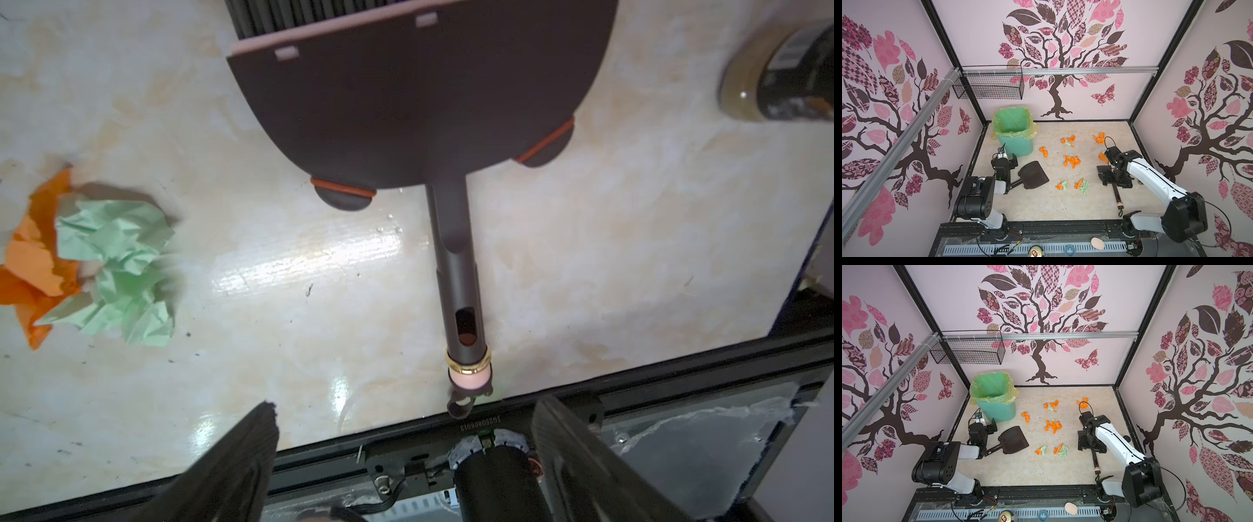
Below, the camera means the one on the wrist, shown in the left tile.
Input: To get the tool pointing straight at the dark brush at (419, 103), which way do I go and by how much?
Output: 0.7 centimeters right; 8.3 centimeters up
Input: Along the gripper's pointing direction, would the dark brush at (419, 103) lie beyond a 3 centimeters advance? Return a boolean.
Output: true
